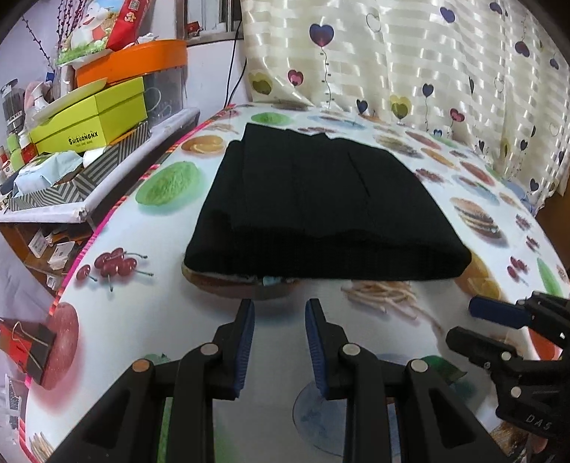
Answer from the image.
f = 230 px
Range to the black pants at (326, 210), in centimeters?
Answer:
16.3cm
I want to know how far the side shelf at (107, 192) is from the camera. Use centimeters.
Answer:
26.2cm
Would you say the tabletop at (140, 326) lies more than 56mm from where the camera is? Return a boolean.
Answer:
True
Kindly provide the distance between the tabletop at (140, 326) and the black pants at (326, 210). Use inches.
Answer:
6.0in
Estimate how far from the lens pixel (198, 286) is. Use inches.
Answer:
5.7in
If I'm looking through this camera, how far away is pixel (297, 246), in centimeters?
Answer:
14.9cm
